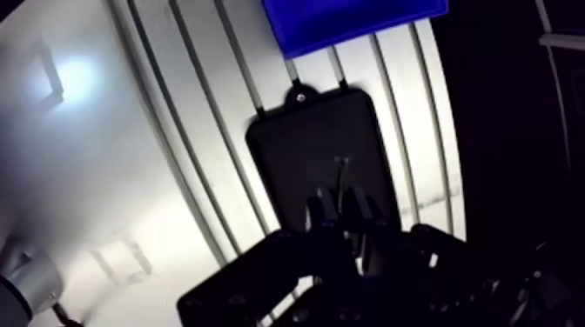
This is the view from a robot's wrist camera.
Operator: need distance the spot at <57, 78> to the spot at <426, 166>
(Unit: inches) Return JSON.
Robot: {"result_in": 20}
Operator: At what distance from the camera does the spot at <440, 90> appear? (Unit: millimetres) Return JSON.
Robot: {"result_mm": 363}
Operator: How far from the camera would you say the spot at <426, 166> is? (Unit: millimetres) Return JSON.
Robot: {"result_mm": 399}
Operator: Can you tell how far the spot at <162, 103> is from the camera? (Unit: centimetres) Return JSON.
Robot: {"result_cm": 38}
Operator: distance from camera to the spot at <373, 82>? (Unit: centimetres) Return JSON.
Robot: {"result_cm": 37}
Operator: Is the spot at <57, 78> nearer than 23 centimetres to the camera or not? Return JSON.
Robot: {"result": false}
